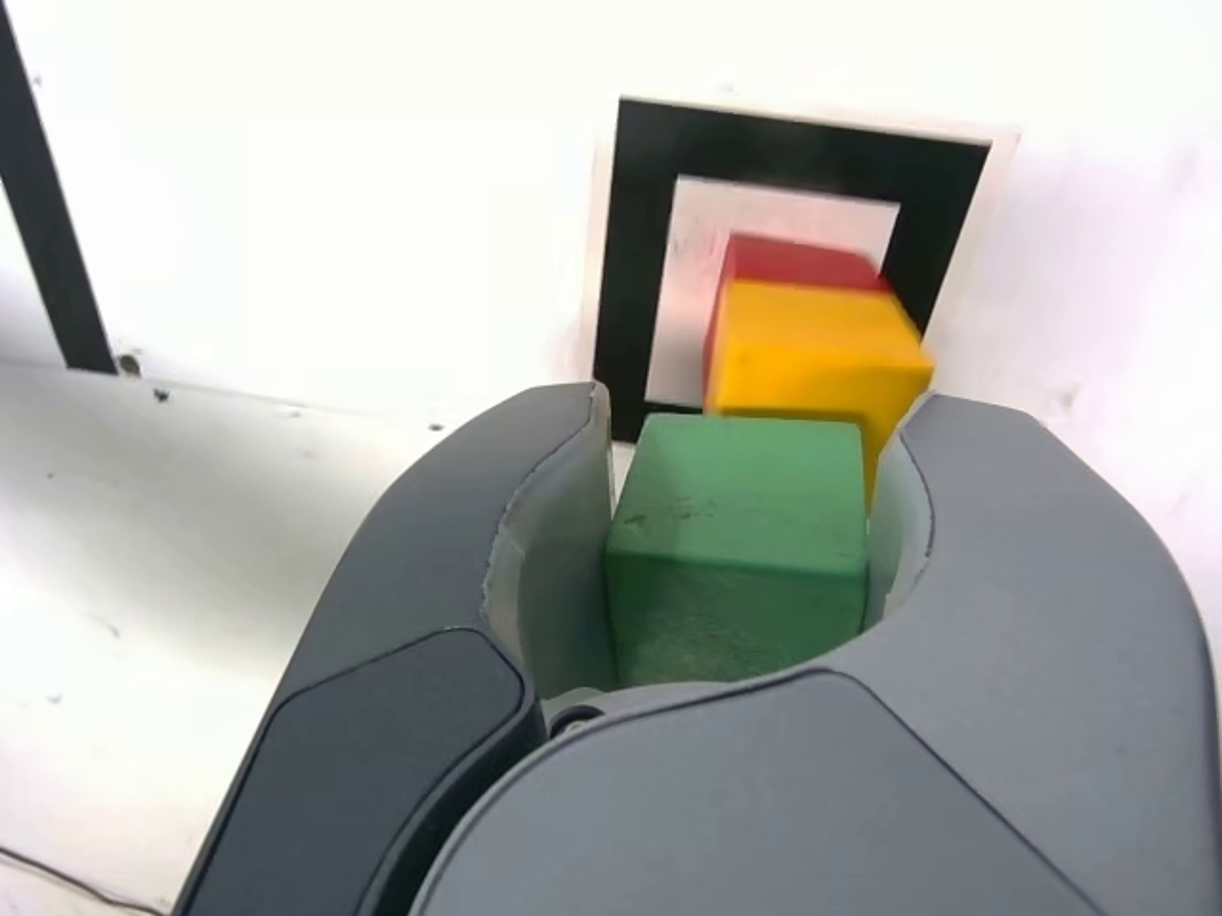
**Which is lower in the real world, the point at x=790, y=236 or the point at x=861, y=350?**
point at x=790, y=236

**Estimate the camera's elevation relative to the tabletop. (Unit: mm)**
217

